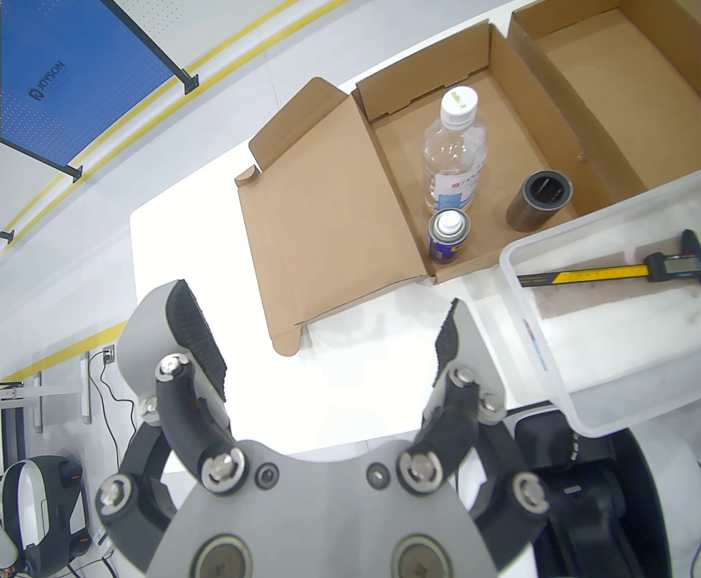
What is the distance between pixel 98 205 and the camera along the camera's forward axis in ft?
6.683

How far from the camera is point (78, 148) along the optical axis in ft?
7.051

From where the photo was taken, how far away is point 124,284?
1.755m

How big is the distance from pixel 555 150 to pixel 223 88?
221.0 cm

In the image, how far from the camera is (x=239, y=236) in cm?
50.3

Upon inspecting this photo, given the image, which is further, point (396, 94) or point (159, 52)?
point (159, 52)

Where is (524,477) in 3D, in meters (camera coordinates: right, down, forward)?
(0.054, 0.051, 0.068)

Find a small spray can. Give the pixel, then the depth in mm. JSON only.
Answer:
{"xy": [450, 235], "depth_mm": 283}

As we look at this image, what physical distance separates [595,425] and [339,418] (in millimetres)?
313

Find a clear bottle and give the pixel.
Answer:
(456,160)

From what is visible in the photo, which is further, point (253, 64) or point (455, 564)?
point (253, 64)

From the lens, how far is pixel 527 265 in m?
0.338

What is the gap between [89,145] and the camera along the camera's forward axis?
219.6 centimetres

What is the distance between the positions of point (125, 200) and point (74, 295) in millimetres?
856

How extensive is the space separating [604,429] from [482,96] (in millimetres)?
460

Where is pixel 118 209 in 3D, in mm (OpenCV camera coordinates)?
(-1628, -629, 1923)

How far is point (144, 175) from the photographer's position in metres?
1.893

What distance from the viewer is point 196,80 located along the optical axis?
6.282 feet

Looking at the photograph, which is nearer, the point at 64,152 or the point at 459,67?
the point at 459,67

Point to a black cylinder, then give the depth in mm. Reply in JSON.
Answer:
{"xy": [540, 200], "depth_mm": 306}
